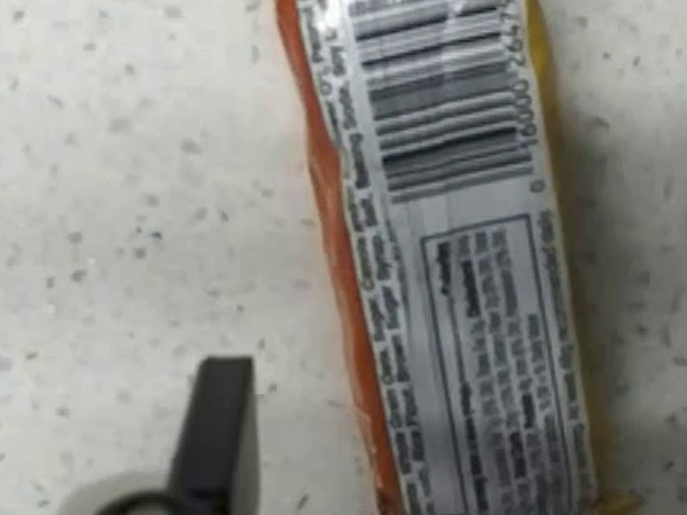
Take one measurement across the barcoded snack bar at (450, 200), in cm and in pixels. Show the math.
Physical span ≈ 3.8 cm
Opposite edges: (322, 228), (555, 178)
Span in pixels = √((555 − 322)² + (228 − 178)²) = 238 px
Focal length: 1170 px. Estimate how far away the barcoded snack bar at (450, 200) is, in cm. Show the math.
Distance from the camera = focal length × physical span ÷ span in pixels = 1170 × 3.8 ÷ 238 = 18.7 cm
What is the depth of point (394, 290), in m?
0.189
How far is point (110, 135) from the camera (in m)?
0.209
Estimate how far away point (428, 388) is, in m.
0.193
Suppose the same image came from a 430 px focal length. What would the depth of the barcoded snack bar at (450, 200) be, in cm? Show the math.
Distance from the camera = focal length × physical span ÷ span in pixels = 430 × 3.8 ÷ 238 = 6.9 cm
